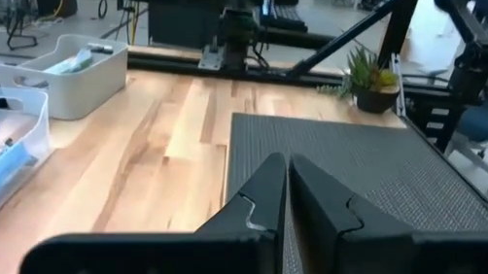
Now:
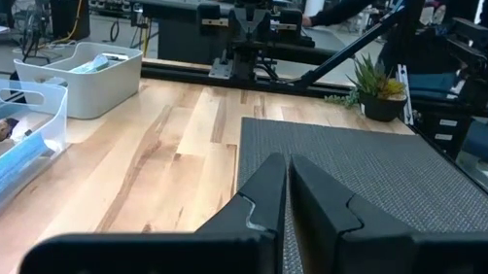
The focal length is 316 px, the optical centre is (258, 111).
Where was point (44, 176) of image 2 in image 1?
[27, 187]
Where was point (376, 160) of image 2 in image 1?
[367, 158]
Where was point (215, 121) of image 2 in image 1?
[204, 119]
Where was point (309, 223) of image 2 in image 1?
on the gripper
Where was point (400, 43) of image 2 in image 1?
[394, 29]
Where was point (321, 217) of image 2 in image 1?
on the gripper
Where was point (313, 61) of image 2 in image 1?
[306, 45]
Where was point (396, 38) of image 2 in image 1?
[390, 23]
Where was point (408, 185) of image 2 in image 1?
[398, 184]
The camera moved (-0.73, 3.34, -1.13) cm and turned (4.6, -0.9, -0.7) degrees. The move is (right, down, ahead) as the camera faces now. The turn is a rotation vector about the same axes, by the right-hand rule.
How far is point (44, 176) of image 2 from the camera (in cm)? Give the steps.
In image 1: (27, 187)
Lens distortion: small
Without the rotation = (27, 187) rotated by (-4.6, 0.9, 0.7) degrees = (28, 211)
Disparity in y = 211 - 176 = 35 px
Pixels from centre = 211 - 111 = 100 px
Depth = (focal length × move down - pixels from centre × move ahead) / disparity = (316 × 3.34 - 100 × (-1.13)) / 35 = (1055.44 - (-113)) / 35 = 1168.44 / 35 = 33.4 cm
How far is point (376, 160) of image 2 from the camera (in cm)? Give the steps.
In image 1: (367, 158)
Lens distortion: small
Without the rotation = (367, 158) rotated by (-4.6, 0.9, 0.7) degrees = (374, 186)
Disparity in y = 186 - 160 = 26 px
Pixels from centre = 186 - 111 = 75 px
Depth = (focal length × move down - pixels from centre × move ahead) / disparity = (316 × 3.34 - 75 × (-1.13)) / 26 = (1055.44 - (-84.75)) / 26 = 1140.19 / 26 = 43.9 cm
